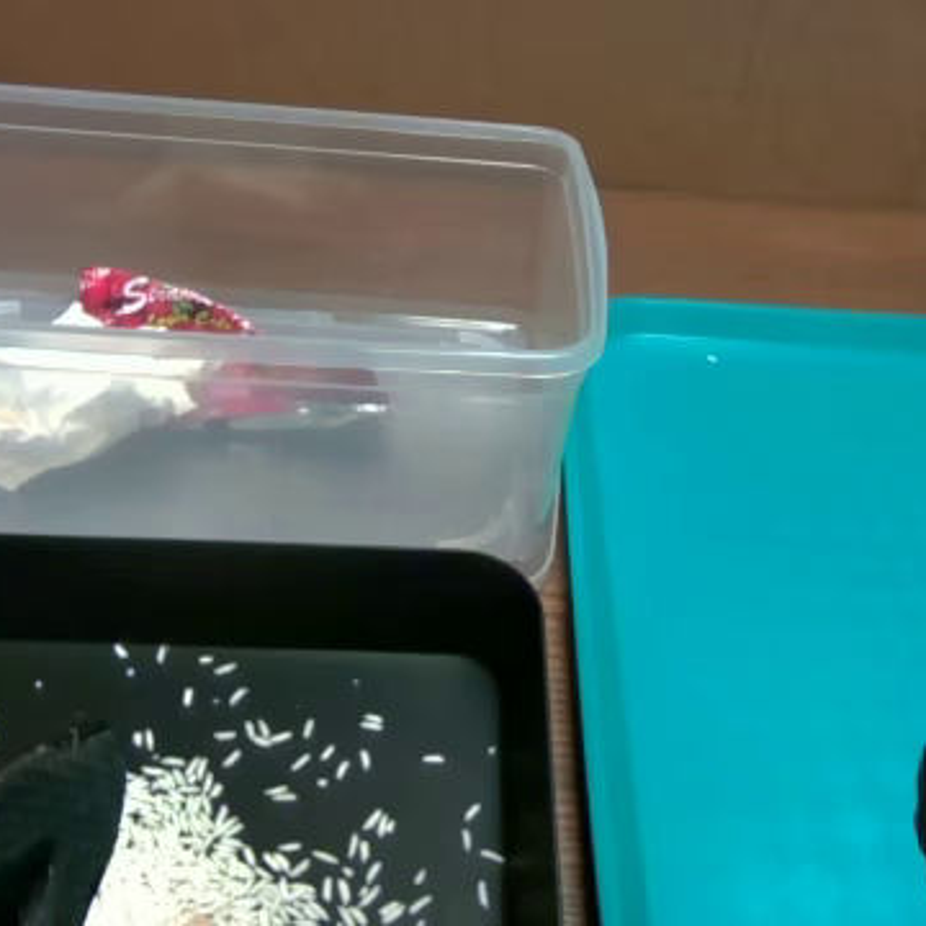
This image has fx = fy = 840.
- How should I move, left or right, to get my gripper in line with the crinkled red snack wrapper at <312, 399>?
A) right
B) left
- B)
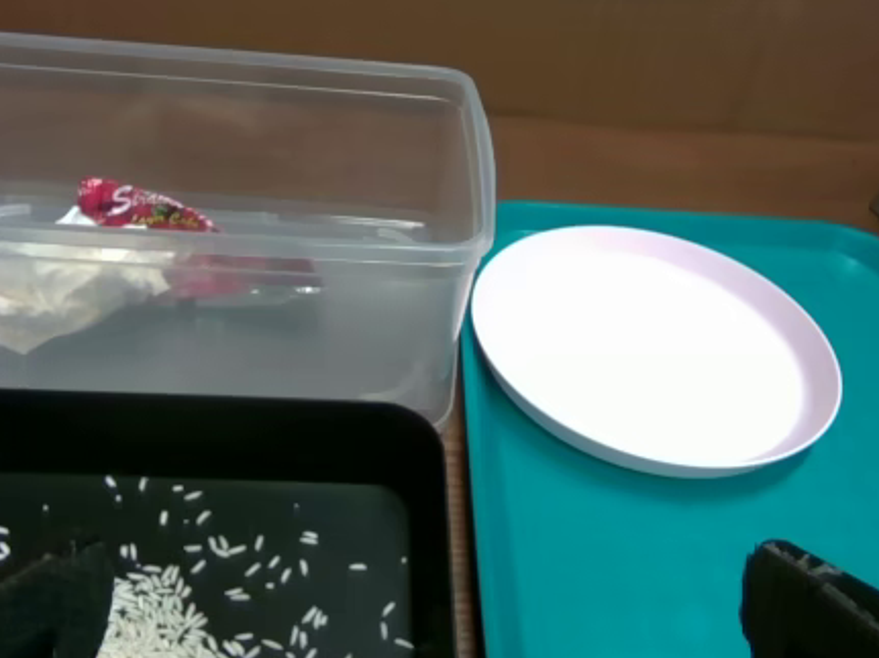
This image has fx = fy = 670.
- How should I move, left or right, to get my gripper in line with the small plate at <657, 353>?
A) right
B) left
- A)
